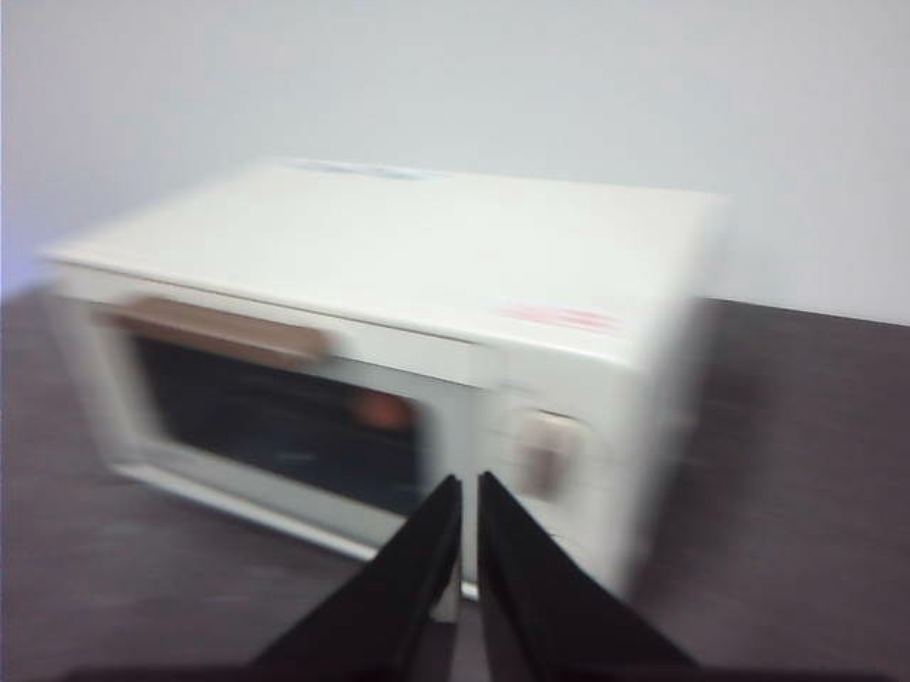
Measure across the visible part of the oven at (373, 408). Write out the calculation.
Physical span ≈ 27.4 cm
Opposite edges: (361, 557), (393, 169)
Apparent span = √((393 - 361)² + (557 - 169)²) = 389 px
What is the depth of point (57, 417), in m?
0.576
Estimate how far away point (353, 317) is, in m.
0.302
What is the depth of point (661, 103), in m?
0.625
